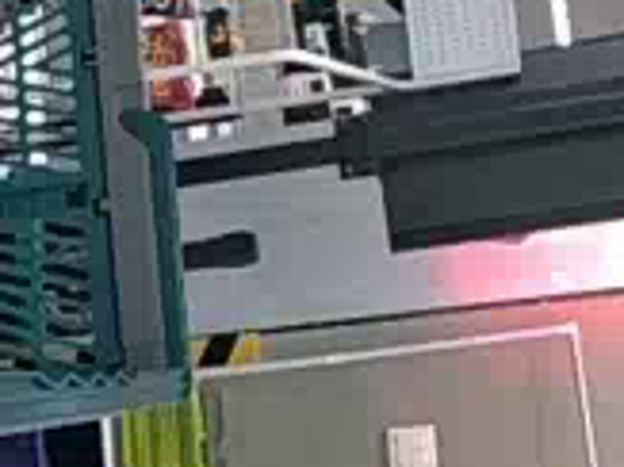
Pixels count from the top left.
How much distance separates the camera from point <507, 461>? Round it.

2.1 meters

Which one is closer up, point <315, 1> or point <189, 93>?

Point <189, 93>

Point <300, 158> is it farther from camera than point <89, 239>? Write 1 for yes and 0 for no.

1

